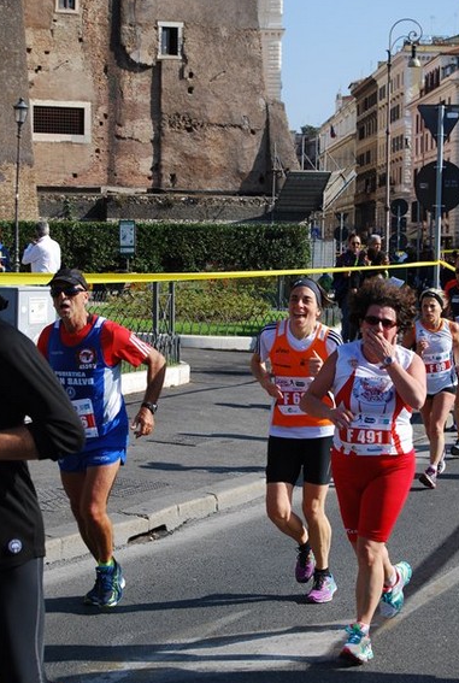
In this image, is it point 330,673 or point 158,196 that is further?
point 158,196

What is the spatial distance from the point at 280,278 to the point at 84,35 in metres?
27.9

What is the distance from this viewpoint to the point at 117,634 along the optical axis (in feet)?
21.5

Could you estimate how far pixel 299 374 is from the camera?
761cm

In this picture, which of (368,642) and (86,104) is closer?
(368,642)

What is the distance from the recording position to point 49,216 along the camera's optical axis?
46177 millimetres

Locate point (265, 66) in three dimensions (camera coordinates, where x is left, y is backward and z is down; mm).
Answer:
(-1659, -59384, -12603)

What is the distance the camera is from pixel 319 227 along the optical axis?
58.9 m

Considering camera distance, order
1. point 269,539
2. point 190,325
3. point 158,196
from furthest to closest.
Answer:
1. point 158,196
2. point 190,325
3. point 269,539

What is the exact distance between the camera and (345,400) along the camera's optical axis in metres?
6.31

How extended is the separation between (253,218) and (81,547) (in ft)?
132

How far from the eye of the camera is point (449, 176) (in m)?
17.7

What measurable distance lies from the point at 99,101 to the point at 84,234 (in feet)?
29.7

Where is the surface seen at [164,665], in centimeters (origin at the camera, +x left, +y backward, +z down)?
(30, -599, 150)

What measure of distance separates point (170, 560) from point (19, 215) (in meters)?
36.4

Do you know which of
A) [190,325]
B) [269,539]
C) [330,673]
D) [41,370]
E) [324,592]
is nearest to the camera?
[41,370]

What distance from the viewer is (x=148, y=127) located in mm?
50282

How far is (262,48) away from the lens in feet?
175

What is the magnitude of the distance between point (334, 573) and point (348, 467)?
72.7 inches

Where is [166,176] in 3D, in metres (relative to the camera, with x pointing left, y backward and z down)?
(2.43, -50.21, -6.40)

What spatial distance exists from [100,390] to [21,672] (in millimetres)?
3355

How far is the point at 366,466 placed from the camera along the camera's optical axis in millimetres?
6154
